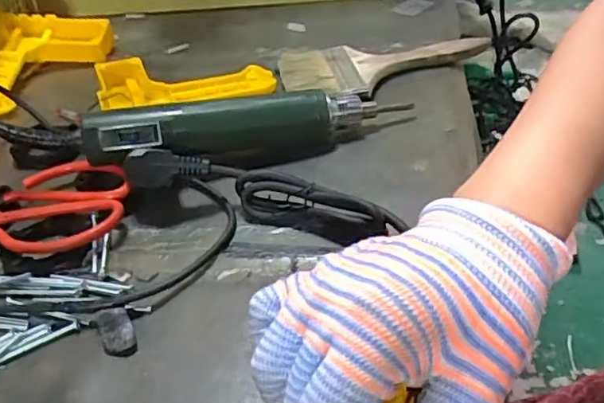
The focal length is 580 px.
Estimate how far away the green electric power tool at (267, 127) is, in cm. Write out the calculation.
Edges: (81, 142), (413, 107)
Actual size across the view ~ 25.3 cm
Size in pixels = sqrt((413 - 81)**2 + (142 - 107)**2) = 334 px
Distance from the camera = focal length * actual size / size in pixels = 580 * 25.3 / 334 = 43.9 cm
